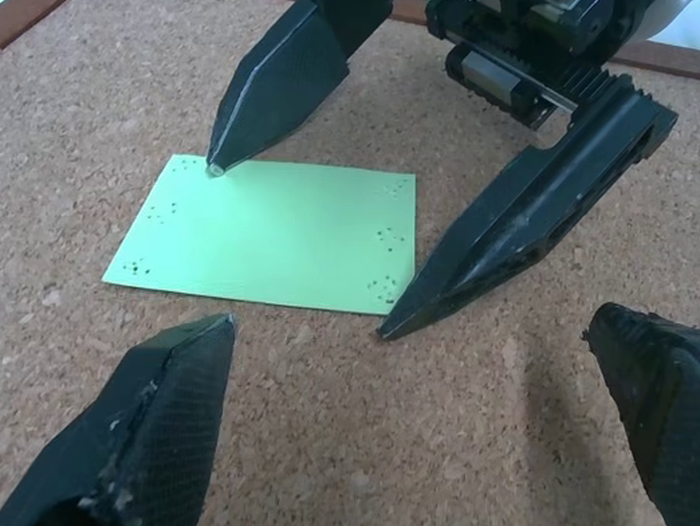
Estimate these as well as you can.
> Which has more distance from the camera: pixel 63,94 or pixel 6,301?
Pixel 63,94.
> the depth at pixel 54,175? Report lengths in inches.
6.1 inches.
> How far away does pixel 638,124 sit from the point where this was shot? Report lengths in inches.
4.4 inches.
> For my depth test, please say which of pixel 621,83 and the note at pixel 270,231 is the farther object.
The note at pixel 270,231.
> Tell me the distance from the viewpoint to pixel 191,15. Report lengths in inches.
8.4 inches.
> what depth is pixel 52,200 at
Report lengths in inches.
5.8 inches.
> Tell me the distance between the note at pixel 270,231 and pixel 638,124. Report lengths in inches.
3.6 inches.
